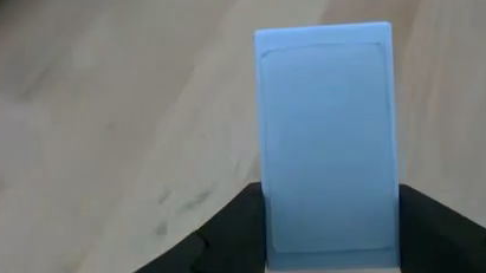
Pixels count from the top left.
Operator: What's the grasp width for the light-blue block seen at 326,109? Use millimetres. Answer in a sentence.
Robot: The width across the light-blue block seen at 326,109 works out to 34 millimetres.
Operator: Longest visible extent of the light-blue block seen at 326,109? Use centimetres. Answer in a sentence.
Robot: At its longest, the light-blue block seen at 326,109 measures roughly 6.2 centimetres.
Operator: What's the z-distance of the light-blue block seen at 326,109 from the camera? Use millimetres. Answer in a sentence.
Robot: Seen from the camera, the light-blue block seen at 326,109 lies at a depth of 96 millimetres.
